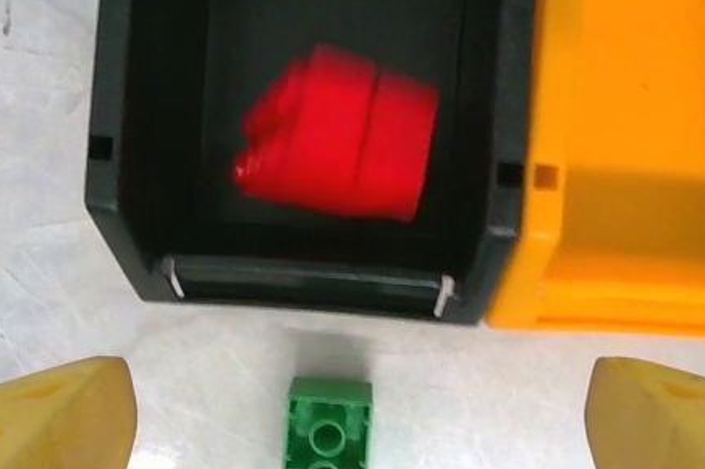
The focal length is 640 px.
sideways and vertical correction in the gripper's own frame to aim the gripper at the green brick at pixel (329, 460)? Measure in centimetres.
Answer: Move the gripper 1.1cm to the left and 13.4cm down.
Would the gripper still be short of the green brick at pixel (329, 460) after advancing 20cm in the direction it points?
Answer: nope
